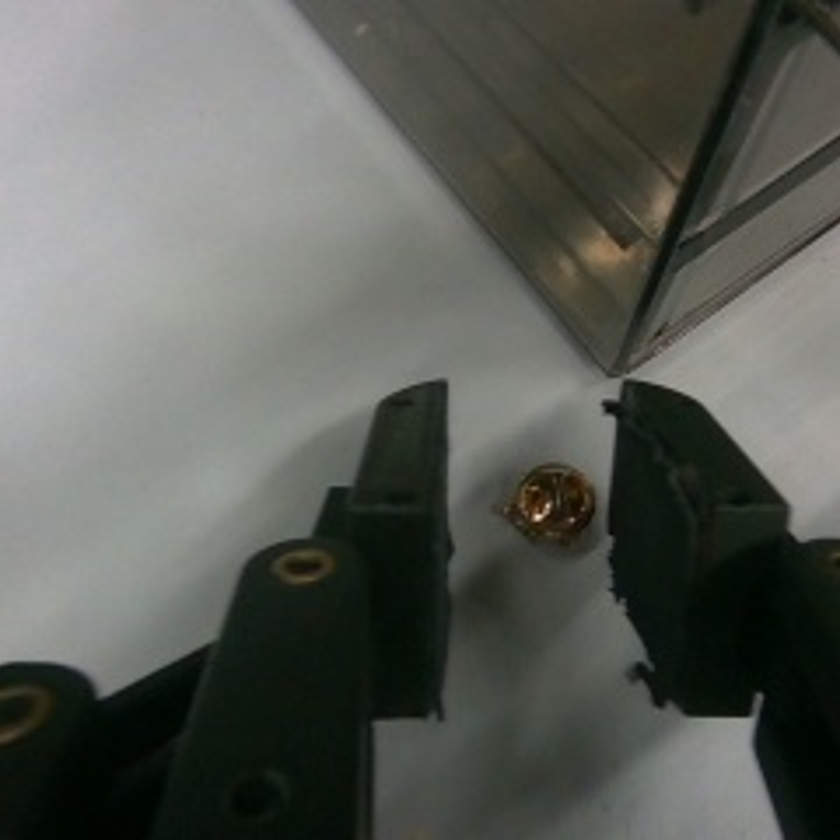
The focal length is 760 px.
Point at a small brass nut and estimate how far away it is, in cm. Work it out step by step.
Position in the image: (551, 505)
Endpoints: (525, 476), (584, 535)
Size in the image = sqrt((584 - 525)^2 + (535 - 476)^2) = 83 px
Real size: about 1.2 cm
Distance = focal length * real size / size in the image = 760 * 1.2 / 83 = 11.0 cm
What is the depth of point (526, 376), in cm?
12.1
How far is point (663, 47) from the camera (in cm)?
6.2
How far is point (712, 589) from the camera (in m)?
0.073
